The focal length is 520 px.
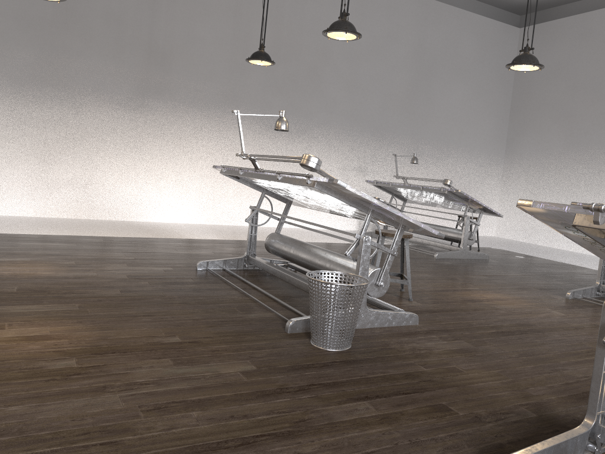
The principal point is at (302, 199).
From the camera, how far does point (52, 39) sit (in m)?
6.76

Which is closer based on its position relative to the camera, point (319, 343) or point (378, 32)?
point (319, 343)

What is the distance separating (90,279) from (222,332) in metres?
1.42

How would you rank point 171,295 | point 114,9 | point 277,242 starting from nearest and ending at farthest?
1. point 171,295
2. point 277,242
3. point 114,9

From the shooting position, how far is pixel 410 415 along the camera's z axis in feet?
6.92

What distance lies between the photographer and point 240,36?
7968 mm

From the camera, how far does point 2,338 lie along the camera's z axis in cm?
248

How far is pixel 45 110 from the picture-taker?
6.80 metres

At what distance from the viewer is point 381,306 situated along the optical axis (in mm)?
3605

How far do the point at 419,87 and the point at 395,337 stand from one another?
7372 millimetres

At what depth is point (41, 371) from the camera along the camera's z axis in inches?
85.3

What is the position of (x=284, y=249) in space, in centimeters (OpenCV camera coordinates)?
(-15, 41, 438)

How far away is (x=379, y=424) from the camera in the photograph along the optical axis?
6.58ft

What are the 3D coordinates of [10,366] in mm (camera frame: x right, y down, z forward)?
(-1217, 696, 2180)

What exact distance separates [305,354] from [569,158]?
8714mm

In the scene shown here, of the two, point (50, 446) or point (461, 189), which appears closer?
point (50, 446)

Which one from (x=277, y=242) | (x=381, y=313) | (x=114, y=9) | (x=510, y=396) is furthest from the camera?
(x=114, y=9)

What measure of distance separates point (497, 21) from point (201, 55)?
628cm

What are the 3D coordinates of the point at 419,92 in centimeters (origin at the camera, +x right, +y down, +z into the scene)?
(217, -199, 973)

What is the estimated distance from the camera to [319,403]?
2.13 meters

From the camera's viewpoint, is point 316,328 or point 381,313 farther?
point 381,313

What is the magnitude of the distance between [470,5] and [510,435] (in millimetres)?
10495

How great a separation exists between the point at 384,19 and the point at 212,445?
28.4ft
